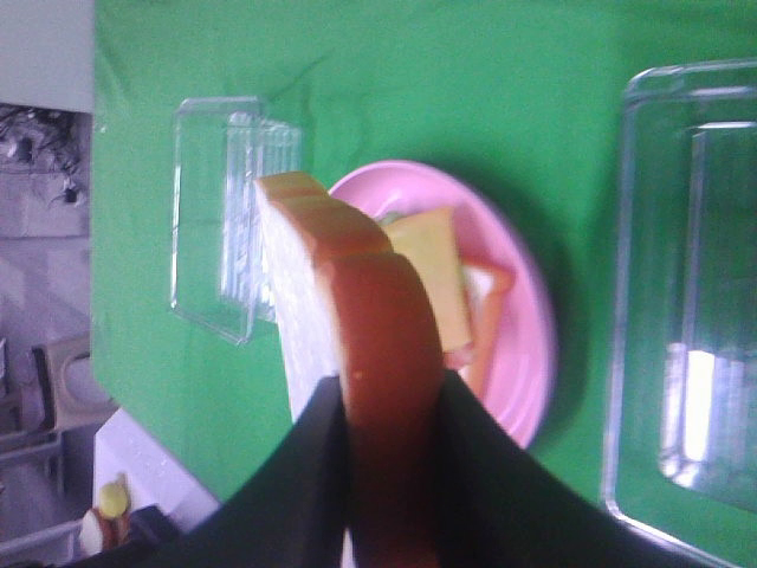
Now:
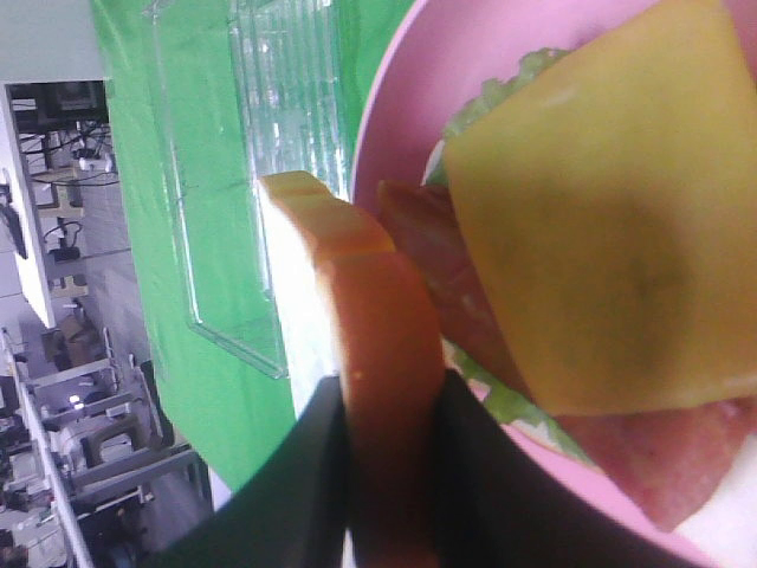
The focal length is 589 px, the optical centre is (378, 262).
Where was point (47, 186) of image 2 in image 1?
out of view
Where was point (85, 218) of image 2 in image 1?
out of view
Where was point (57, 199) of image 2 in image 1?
out of view
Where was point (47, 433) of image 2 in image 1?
out of view
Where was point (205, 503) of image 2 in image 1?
[64, 498]
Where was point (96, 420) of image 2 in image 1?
out of view
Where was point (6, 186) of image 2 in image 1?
out of view
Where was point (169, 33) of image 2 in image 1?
[175, 110]
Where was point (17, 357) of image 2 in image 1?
out of view
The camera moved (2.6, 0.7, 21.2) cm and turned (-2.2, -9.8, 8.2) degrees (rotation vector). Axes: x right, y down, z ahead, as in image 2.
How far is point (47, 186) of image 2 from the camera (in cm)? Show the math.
Same point in image 1: out of view, so can't triangulate
Depth by eye ≈ 343.4 cm
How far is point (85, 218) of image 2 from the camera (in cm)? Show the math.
Same point in image 1: out of view, so can't triangulate
Depth by eye ≈ 363.0 cm
